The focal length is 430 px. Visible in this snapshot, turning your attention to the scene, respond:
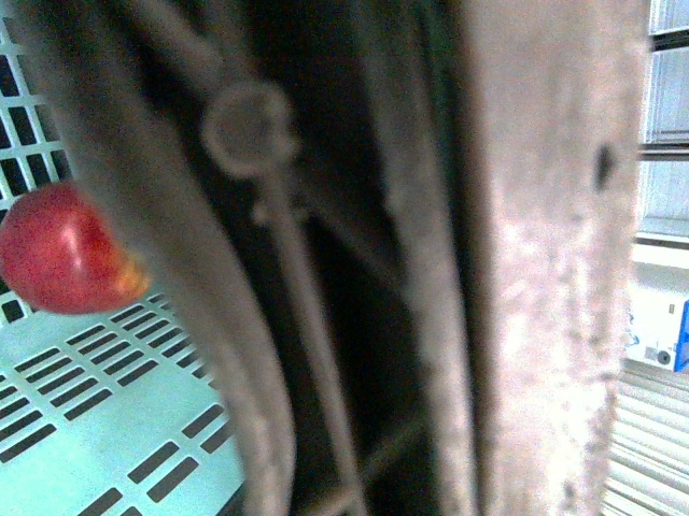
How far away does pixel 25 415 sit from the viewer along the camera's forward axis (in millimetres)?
209

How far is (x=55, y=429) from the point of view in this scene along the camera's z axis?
0.663ft

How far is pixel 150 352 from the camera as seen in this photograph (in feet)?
0.805

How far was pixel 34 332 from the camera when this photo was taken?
0.822 ft

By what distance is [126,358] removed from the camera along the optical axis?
0.242 meters

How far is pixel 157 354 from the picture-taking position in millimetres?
243

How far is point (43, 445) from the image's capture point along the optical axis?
7.66 inches
